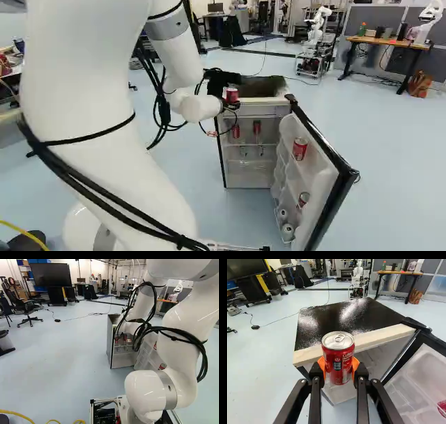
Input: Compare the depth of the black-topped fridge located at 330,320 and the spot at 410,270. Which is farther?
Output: The spot at 410,270.
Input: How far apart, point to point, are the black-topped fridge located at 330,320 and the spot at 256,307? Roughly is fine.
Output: 4.2 m.
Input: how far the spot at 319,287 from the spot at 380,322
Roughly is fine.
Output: 5.1 m.
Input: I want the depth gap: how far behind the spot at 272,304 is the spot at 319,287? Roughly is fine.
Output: 1.3 m.
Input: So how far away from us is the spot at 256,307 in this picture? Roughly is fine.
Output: 2.9 m.
